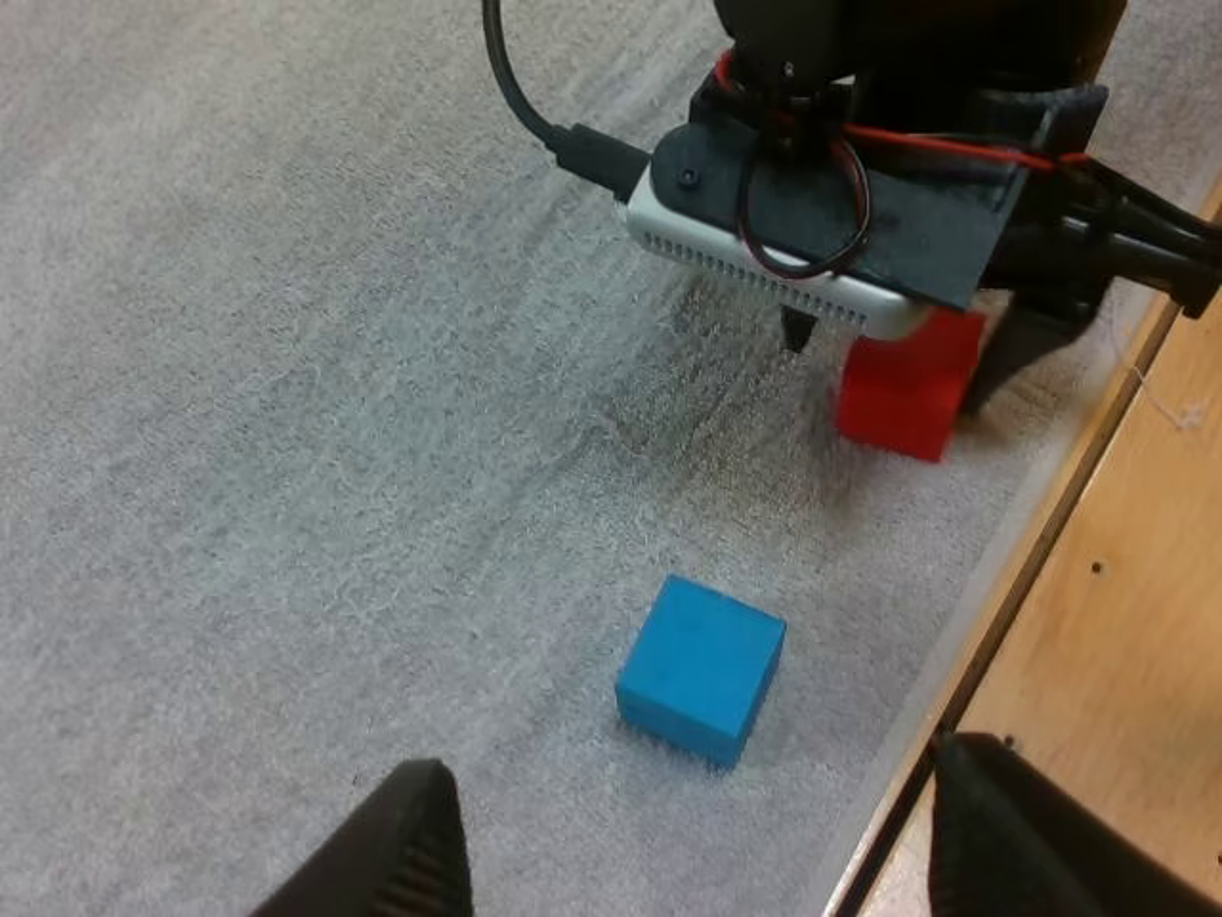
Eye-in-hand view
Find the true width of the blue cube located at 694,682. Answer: Close to 0.04 meters.
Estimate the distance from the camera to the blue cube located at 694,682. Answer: Roughly 0.34 meters from the viewpoint.
